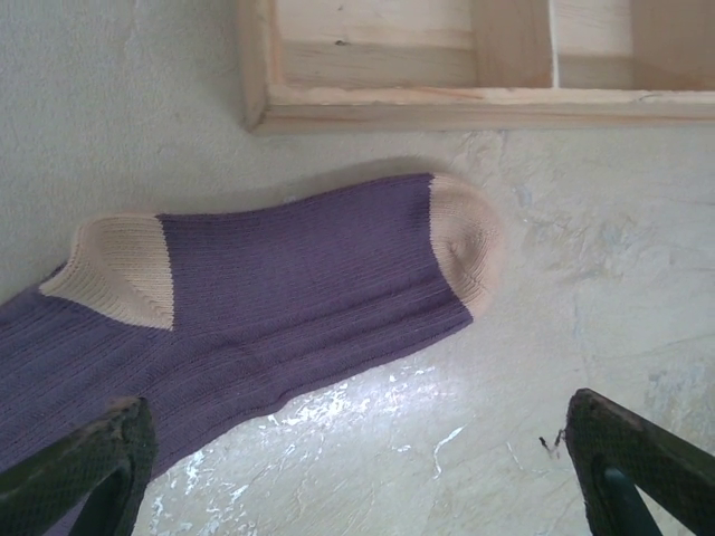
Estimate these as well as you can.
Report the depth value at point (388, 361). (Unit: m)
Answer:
Roughly 0.194 m from the viewpoint.
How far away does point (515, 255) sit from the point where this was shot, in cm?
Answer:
Roughly 23.3 cm.
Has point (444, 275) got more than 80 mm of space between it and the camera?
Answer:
Yep
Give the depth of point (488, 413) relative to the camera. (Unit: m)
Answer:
0.235 m or so.
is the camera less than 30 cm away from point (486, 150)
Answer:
Yep
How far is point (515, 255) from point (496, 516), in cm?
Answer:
About 14.8 cm, straight-line.
